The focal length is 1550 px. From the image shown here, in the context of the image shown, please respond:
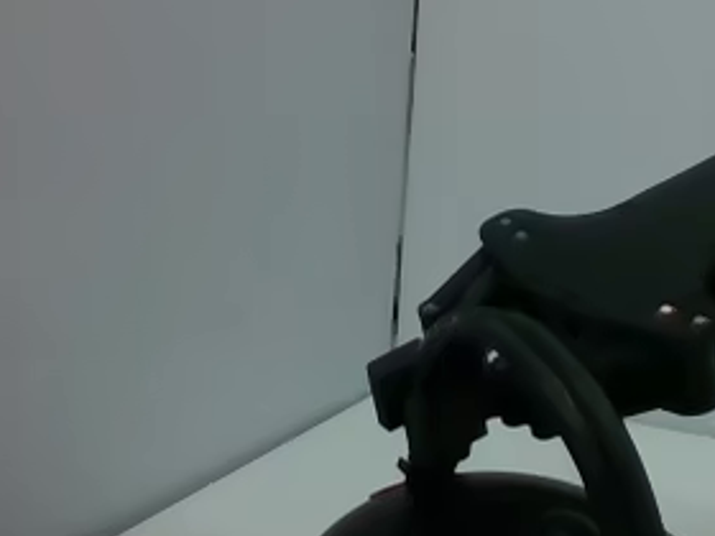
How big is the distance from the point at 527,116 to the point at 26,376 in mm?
387

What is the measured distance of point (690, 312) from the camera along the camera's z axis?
367 mm

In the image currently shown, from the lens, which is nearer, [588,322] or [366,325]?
[588,322]

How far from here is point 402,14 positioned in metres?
0.903

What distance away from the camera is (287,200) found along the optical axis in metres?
0.809

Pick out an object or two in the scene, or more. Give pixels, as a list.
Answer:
- handle [593, 491]

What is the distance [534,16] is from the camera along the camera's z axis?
0.898 m

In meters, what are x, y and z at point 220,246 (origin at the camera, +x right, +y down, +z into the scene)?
(-0.066, -0.010, 0.756)

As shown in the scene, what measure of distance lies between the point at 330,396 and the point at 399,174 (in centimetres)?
14.3

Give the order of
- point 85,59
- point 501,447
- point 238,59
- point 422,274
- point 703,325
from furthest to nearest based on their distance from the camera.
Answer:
1. point 422,274
2. point 501,447
3. point 238,59
4. point 85,59
5. point 703,325

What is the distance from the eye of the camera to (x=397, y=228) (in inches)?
37.26

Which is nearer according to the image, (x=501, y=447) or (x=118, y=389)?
(x=118, y=389)

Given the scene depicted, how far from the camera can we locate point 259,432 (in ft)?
2.693

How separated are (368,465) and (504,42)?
26.3cm

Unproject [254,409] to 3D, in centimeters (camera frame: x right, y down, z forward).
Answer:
(-5.4, 7.4, 81.1)

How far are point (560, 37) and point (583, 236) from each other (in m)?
0.523

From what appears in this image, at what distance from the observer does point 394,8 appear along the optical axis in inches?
35.21

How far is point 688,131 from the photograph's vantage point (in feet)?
2.865
